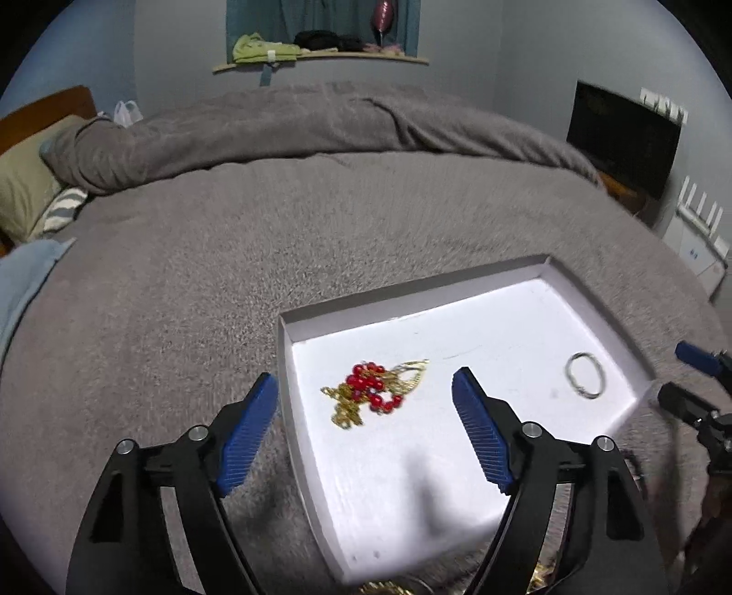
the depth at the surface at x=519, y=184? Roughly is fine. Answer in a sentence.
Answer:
From where the picture was taken, the surface at x=519, y=184 is about 51 centimeters away.
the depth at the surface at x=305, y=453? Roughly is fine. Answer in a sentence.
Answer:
From where the picture was taken, the surface at x=305, y=453 is about 15 centimeters away.
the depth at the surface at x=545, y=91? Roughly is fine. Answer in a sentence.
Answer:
From where the picture was taken, the surface at x=545, y=91 is about 121 centimeters away.
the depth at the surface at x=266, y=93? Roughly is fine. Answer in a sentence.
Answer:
From where the picture was taken, the surface at x=266, y=93 is about 83 centimeters away.
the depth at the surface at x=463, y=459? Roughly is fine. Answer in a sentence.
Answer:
From where the picture was taken, the surface at x=463, y=459 is about 16 centimeters away.
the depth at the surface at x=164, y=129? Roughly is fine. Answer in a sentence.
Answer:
From where the picture was taken, the surface at x=164, y=129 is about 57 centimeters away.
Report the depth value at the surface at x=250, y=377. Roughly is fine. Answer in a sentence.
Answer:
The surface at x=250, y=377 sits 20 centimeters from the camera.
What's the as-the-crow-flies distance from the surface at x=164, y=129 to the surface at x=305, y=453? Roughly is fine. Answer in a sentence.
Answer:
The distance separating the surface at x=164, y=129 and the surface at x=305, y=453 is roughly 94 centimeters.
